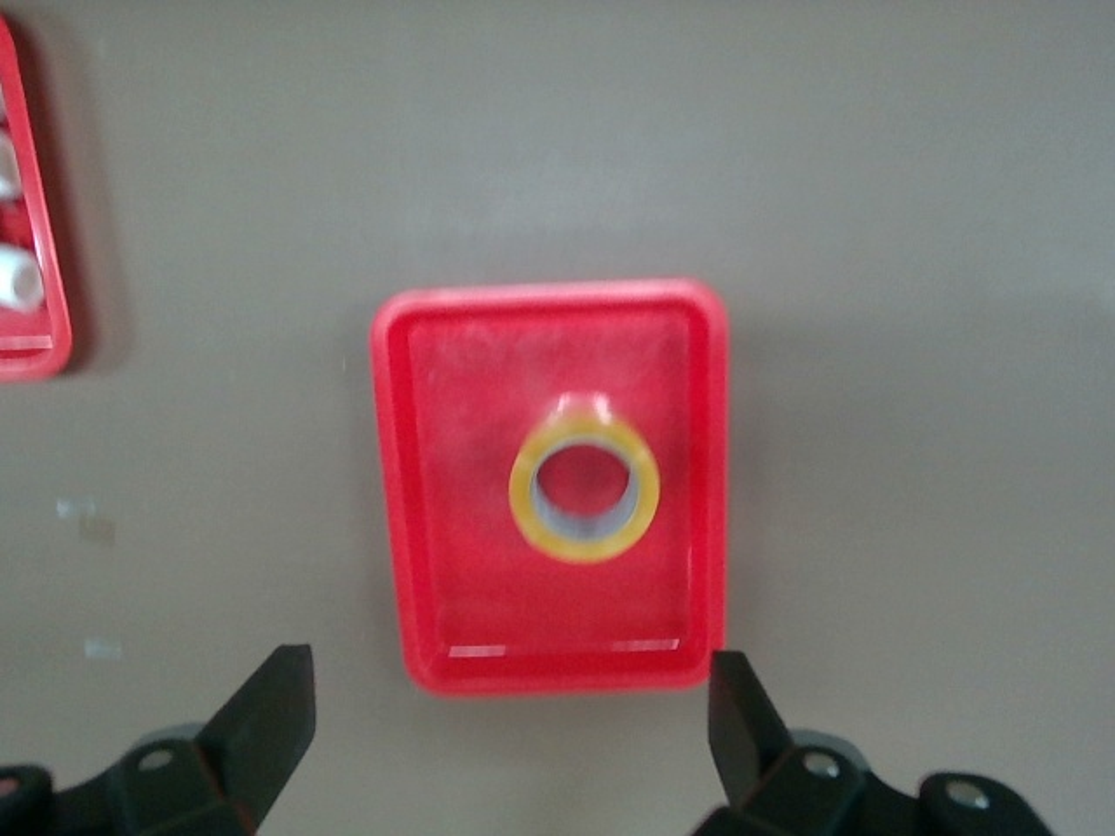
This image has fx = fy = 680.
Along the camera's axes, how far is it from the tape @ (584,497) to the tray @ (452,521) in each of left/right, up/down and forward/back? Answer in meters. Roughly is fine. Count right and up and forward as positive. [-0.11, -0.02, 0.01]
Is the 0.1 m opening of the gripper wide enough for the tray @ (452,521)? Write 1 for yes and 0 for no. 0
